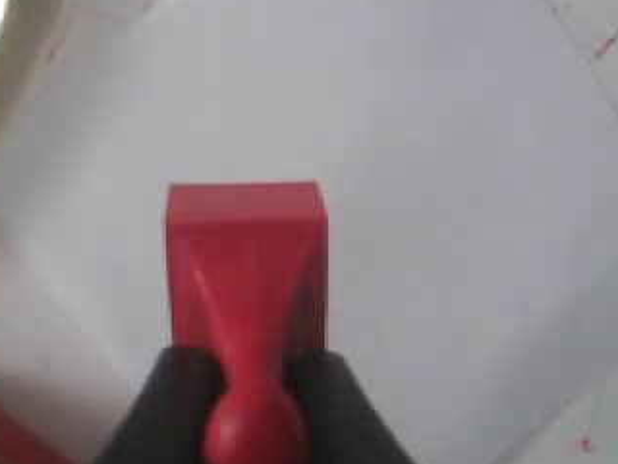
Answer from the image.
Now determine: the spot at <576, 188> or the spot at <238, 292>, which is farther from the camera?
the spot at <576, 188>
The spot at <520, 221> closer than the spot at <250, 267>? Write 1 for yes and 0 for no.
0
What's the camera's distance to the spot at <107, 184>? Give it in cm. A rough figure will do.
~18 centimetres
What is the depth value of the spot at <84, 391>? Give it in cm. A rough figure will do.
~19 centimetres
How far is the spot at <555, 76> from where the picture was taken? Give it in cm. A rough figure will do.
~19 centimetres
